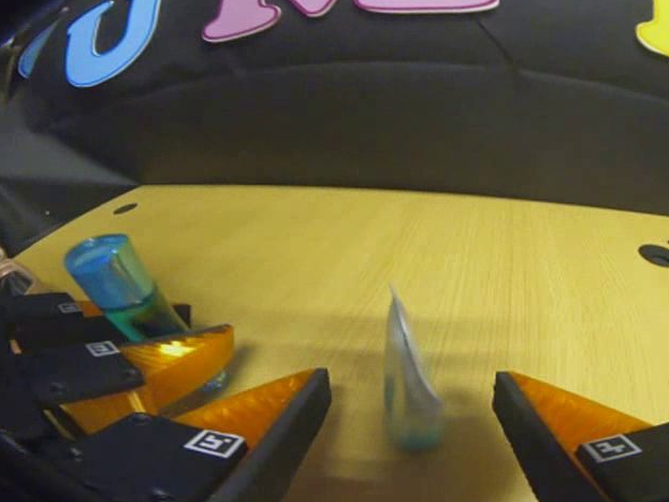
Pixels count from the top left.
Operator: What's the distance from my viewpoint to the spot at pixel (423, 60) (millimeters)? Digits only.
Robot: 336
Operator: Hey, which is nearer the camera, the spot at pixel (339, 155) or the spot at pixel (329, 346)?
Robot: spot at pixel (329, 346)
Operator: Measure how far the spot at pixel (592, 113) and the spot at pixel (329, 346) are from each other. [millimeters] Digits only.
Robot: 444
Operator: Work out how far the spot at pixel (645, 126) is from the spot at pixel (532, 411). [millimeters] Digits only.
Robot: 469
Operator: Find the distance between the spot at pixel (645, 126) and the camera. [millimeters] Digits only.
Robot: 246
Operator: Quick one: depth of the spot at pixel (592, 113) (millimeters)? Digits only.
Robot: 284
